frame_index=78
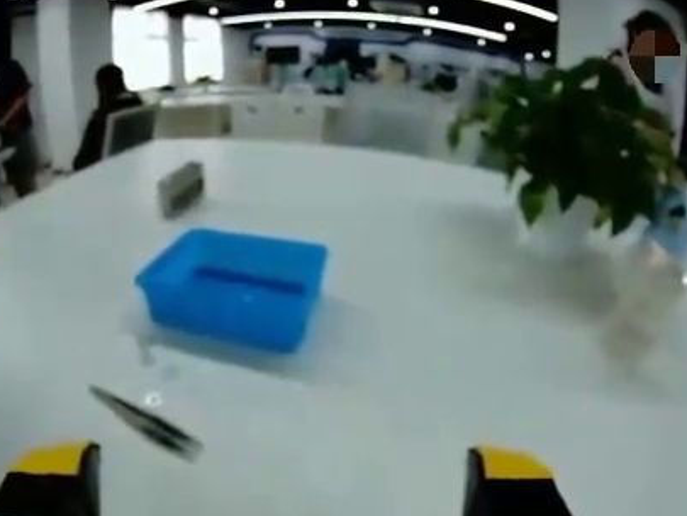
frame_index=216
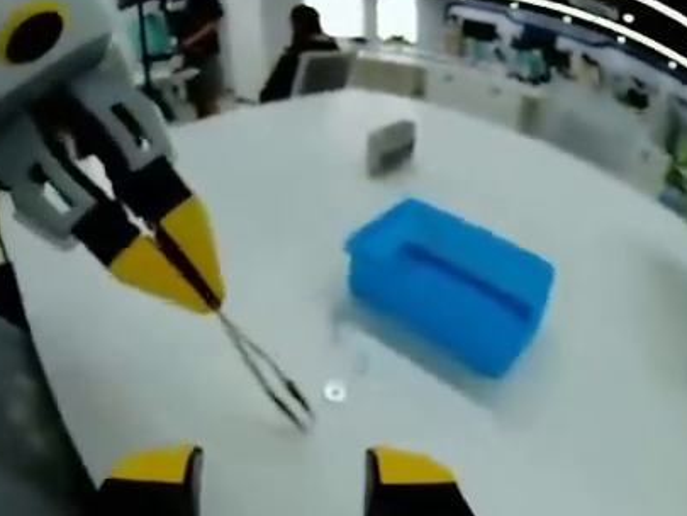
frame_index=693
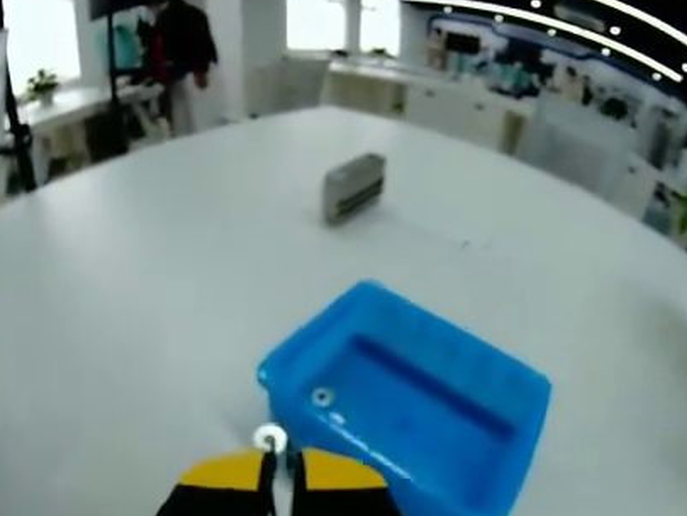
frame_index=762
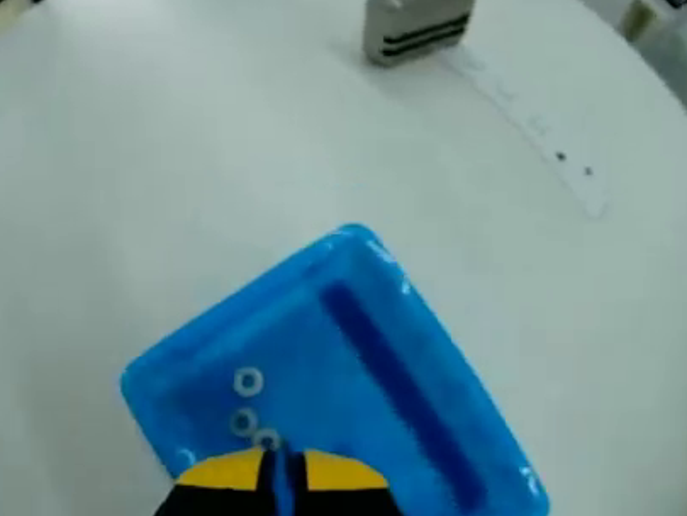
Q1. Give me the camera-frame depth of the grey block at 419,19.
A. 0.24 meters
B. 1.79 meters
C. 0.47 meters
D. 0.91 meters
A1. A

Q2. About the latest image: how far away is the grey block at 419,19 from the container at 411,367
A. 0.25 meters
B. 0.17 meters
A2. A

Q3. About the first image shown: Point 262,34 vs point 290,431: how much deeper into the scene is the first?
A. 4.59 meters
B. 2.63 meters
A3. A

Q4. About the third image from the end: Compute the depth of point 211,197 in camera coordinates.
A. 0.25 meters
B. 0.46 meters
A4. B

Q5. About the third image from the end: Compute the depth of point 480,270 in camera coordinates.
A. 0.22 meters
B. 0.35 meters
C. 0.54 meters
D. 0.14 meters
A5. B

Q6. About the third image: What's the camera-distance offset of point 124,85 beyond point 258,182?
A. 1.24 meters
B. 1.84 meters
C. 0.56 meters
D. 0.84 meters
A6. A

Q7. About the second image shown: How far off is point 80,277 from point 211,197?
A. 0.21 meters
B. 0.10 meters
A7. A

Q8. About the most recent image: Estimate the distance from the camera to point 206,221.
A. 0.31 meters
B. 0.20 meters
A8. B

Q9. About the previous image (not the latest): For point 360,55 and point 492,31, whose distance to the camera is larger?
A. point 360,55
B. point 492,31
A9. A

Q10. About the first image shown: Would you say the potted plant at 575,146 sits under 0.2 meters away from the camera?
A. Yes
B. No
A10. B

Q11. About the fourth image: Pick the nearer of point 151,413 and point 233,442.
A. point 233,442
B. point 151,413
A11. B

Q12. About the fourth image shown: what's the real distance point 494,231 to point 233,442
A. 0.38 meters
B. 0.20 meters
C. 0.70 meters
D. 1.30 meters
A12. B

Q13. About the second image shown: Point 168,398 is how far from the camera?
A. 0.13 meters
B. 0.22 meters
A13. B

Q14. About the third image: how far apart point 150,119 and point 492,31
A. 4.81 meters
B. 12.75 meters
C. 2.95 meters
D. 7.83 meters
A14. A

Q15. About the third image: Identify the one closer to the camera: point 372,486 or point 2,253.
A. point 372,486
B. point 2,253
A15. A

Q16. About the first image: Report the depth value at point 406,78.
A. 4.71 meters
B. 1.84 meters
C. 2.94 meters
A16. A

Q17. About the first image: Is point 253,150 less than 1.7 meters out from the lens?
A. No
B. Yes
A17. B

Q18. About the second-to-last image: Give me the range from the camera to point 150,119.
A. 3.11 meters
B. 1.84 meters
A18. B

